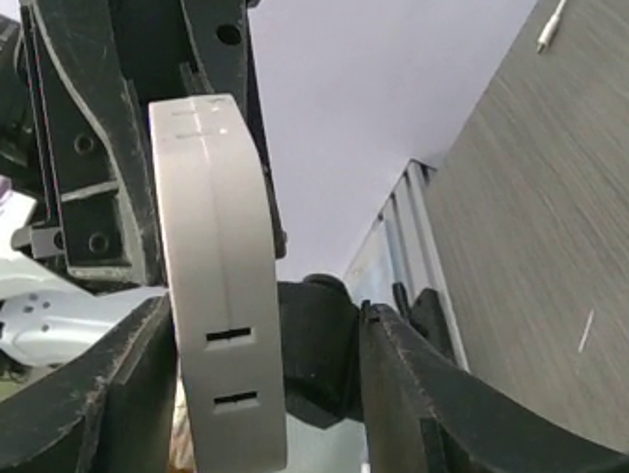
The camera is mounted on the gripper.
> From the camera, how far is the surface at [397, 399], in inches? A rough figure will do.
~4 inches.
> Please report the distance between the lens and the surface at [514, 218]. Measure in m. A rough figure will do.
~0.52 metres.
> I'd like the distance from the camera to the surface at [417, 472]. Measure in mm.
~76 millimetres.
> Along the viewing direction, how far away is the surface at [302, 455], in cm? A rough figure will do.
~78 centimetres.
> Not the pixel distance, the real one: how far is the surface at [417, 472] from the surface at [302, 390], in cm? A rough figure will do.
~40 centimetres.
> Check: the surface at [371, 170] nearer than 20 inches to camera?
Nope.
